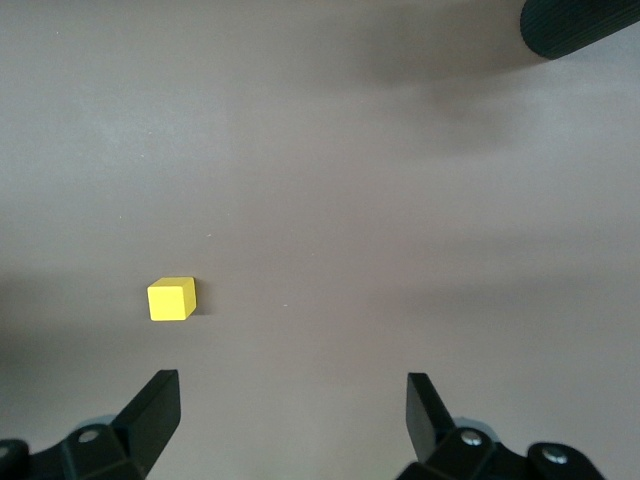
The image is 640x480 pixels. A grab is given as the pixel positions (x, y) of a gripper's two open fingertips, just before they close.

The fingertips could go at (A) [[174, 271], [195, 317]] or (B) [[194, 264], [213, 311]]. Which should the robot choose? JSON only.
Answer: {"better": "A", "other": "misses"}

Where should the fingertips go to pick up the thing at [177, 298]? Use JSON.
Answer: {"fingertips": [[145, 303], [206, 297]]}

